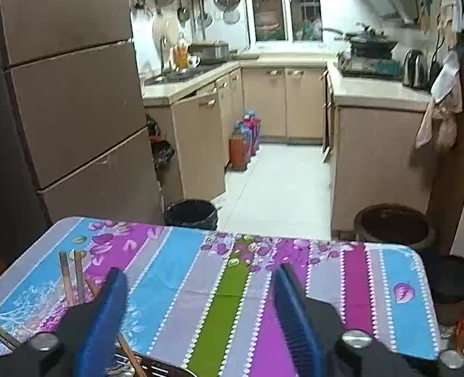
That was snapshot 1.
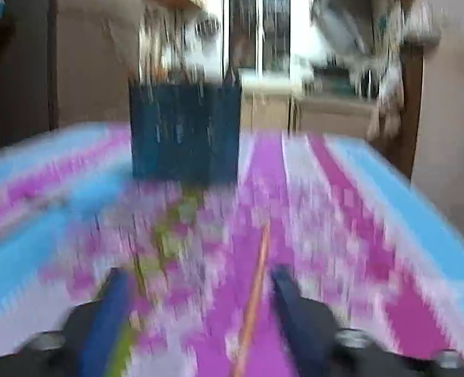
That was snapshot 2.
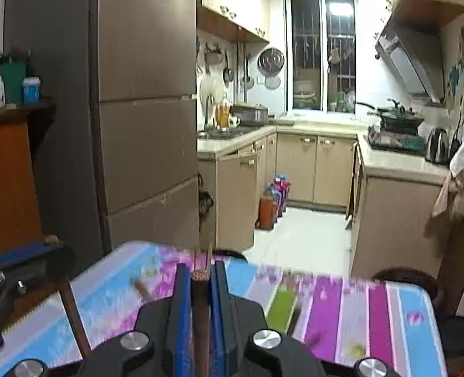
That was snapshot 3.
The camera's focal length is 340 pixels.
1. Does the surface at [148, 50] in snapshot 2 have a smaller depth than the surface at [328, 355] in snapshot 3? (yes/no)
no
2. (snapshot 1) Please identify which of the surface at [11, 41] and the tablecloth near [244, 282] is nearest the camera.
the tablecloth near [244, 282]
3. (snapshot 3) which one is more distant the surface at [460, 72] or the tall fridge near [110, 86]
the surface at [460, 72]
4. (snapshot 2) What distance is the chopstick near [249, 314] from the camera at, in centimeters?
21.0 centimetres
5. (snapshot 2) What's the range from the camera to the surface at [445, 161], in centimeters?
144.4 centimetres
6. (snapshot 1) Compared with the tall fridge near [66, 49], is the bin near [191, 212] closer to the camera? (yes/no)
no
